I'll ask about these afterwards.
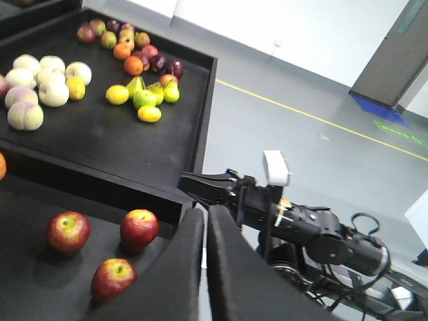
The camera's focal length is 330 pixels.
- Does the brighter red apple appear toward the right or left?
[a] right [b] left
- [b]
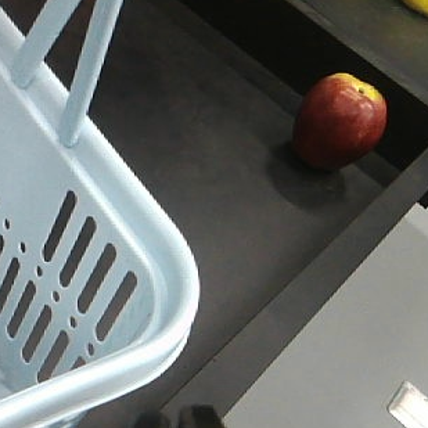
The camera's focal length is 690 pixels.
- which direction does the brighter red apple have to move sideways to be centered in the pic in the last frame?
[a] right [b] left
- [b]
